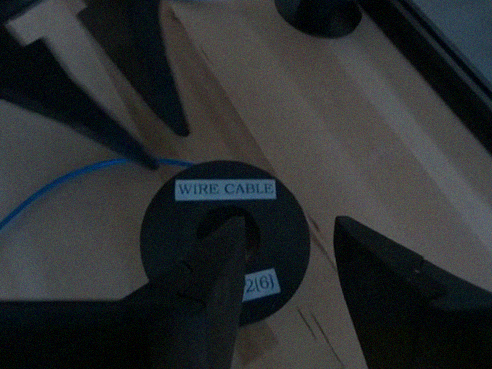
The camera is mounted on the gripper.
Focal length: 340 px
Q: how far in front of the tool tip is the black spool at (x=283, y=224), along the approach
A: 0.7 in
